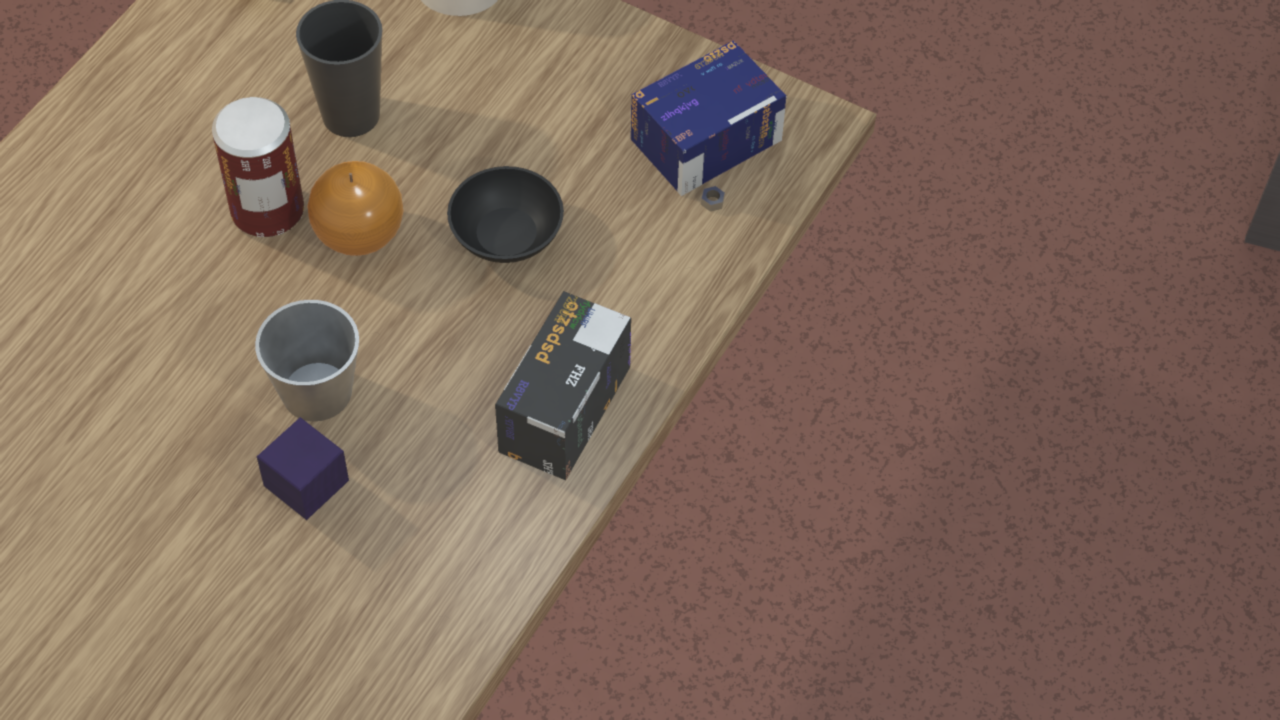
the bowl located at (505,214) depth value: 2.0 metres
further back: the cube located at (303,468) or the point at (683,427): The point at (683,427)
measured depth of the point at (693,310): 2.0 metres
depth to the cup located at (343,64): 2.0 metres
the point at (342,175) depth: 1.9 metres
